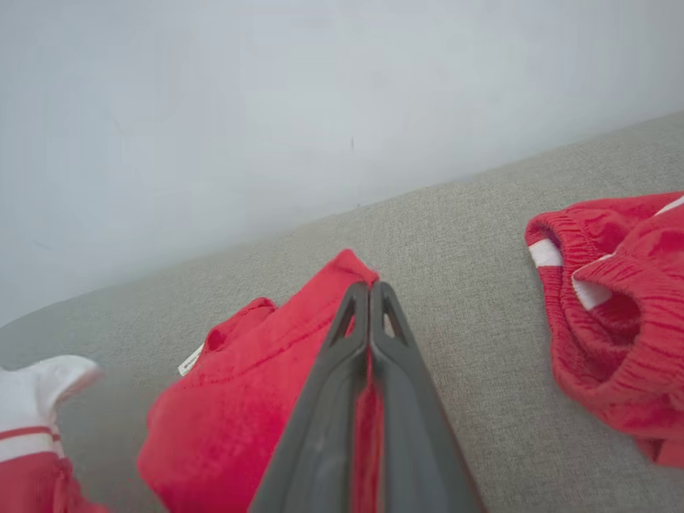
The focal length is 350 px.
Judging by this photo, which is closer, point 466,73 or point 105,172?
point 466,73

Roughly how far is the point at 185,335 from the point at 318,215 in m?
0.274

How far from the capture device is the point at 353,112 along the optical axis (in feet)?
1.322

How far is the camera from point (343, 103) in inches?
15.64

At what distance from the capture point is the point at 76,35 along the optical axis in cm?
38.0

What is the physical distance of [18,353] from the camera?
39.8 cm

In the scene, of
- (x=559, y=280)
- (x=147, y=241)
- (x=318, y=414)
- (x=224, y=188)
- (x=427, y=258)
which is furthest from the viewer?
(x=147, y=241)

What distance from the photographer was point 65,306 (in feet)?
1.457

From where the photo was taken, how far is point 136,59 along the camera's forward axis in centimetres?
39.0

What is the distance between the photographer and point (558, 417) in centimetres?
14.1

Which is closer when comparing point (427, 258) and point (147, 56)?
point (427, 258)

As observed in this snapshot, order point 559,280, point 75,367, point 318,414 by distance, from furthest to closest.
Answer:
point 75,367 > point 559,280 > point 318,414

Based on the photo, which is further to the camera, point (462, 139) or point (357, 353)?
point (462, 139)

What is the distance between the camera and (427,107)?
0.387m

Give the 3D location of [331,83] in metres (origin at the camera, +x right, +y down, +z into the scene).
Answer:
(-0.011, -0.190, 0.383)

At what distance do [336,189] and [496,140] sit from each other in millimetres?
213

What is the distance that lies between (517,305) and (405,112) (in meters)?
0.288

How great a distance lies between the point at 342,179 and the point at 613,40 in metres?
0.333

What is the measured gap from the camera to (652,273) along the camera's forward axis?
11.3 cm

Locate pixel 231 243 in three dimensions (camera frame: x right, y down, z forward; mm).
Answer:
(-171, -21, 569)

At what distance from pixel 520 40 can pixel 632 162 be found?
0.599ft

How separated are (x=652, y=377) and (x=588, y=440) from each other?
5.9cm

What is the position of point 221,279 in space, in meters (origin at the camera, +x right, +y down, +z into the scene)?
(-0.108, 0.021, 0.328)
